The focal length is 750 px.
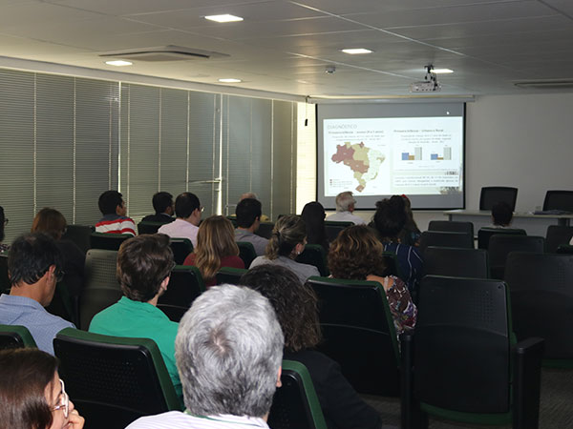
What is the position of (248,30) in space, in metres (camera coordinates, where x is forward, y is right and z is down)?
(6.60, -0.33, -1.62)

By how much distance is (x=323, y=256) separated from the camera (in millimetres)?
5638

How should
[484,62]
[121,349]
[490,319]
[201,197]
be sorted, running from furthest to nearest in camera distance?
[201,197] > [484,62] > [490,319] > [121,349]

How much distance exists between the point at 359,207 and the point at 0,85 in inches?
272

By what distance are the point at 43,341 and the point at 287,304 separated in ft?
3.58

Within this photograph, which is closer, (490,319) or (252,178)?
(490,319)

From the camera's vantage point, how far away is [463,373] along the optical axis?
147 inches

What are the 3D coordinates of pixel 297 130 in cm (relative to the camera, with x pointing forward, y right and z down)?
(1461, 21, -164)

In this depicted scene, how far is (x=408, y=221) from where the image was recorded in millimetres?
7335

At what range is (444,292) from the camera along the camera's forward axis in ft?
12.5

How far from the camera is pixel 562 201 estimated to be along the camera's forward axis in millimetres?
11719

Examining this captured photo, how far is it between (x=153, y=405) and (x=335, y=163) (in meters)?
11.6

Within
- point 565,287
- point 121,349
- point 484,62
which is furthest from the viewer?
point 484,62

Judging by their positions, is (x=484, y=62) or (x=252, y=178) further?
(x=252, y=178)

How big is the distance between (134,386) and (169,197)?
5.93m

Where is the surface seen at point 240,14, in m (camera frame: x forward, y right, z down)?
(5.86, -0.36, -1.56)

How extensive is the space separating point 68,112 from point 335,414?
27.4 feet

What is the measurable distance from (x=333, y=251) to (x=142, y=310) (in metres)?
1.40

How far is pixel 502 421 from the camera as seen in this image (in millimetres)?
3688

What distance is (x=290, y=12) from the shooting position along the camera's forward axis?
5753 mm

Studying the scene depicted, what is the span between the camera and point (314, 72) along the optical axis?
33.1 feet

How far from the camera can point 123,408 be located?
2.43 metres

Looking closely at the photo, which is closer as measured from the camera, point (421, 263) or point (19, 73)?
point (421, 263)
